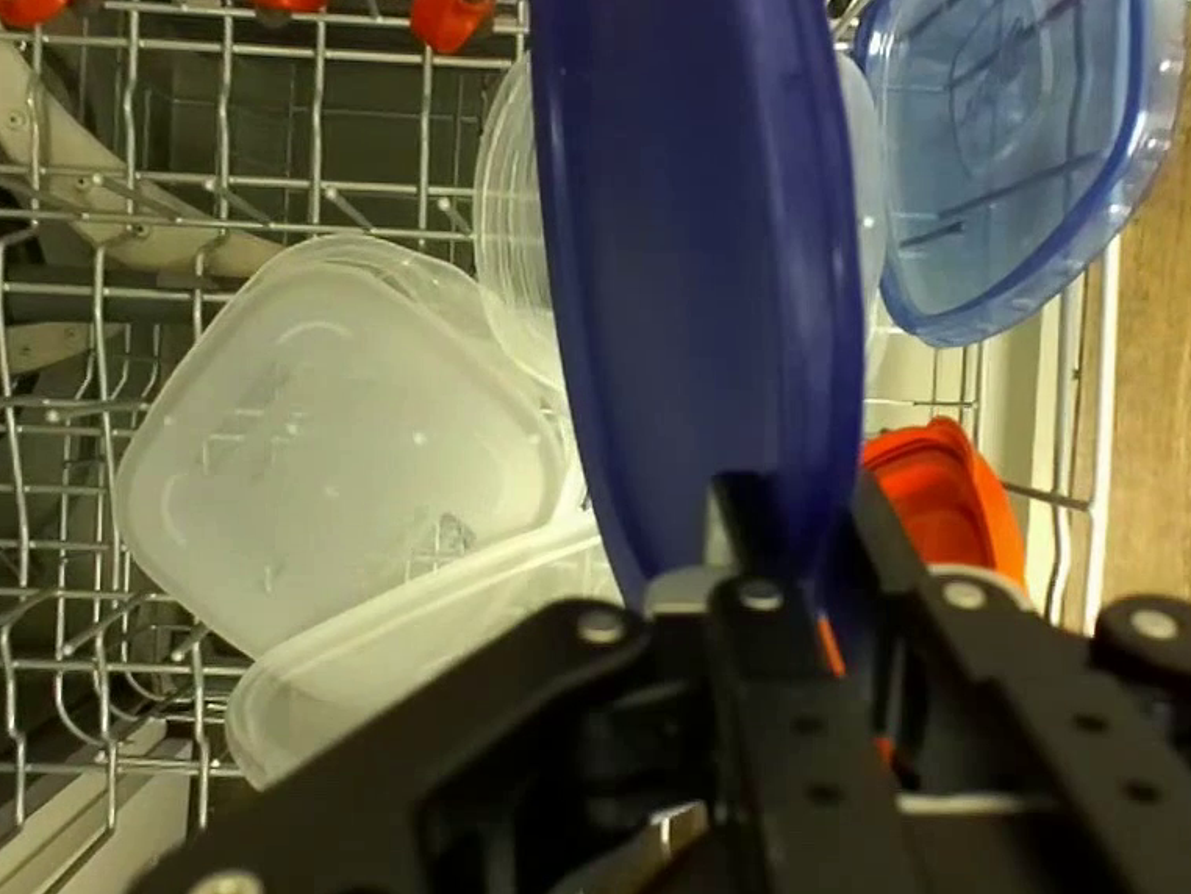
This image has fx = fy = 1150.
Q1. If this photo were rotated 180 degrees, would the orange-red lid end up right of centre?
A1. no

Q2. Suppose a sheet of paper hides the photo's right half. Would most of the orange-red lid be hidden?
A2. yes

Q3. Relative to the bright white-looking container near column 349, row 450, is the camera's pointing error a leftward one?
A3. no

